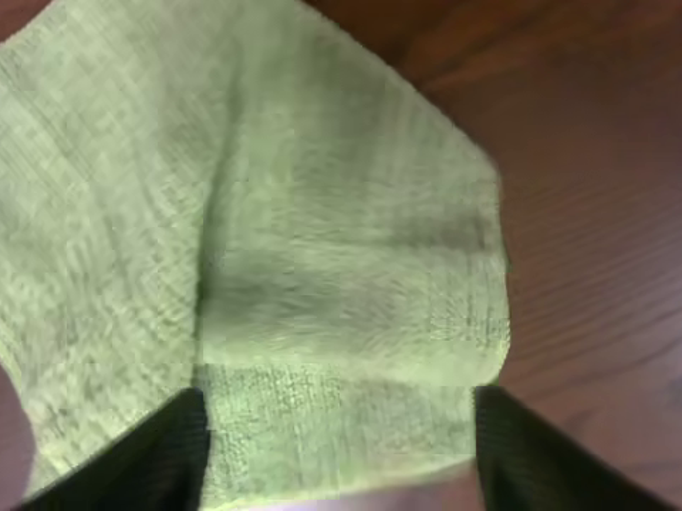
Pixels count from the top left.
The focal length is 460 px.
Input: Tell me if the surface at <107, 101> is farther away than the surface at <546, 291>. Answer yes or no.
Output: no
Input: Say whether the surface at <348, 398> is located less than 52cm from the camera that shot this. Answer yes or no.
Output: yes
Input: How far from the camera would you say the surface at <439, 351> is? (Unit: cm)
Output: 23cm
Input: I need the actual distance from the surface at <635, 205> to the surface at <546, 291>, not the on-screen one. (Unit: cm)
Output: 6cm
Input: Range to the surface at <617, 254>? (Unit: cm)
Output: 23cm
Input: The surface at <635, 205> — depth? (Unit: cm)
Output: 23cm
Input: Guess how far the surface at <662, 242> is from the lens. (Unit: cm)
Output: 24cm
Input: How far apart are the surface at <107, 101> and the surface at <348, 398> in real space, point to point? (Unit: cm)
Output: 17cm
